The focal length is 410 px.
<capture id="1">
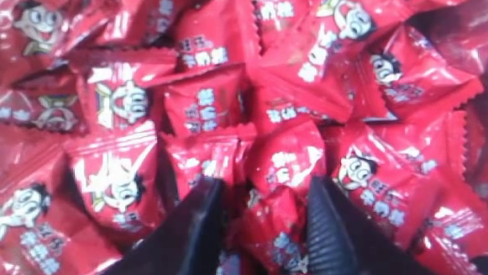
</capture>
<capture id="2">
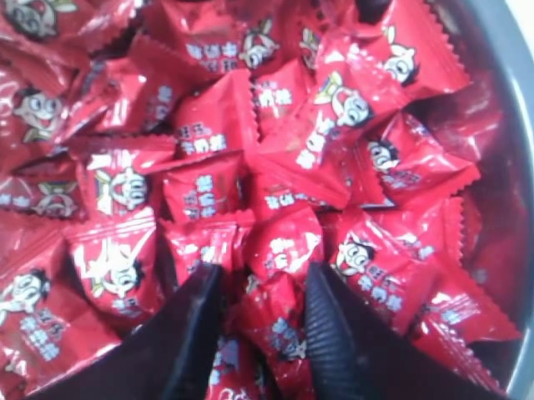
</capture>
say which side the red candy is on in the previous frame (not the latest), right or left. left
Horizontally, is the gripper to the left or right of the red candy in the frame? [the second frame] right
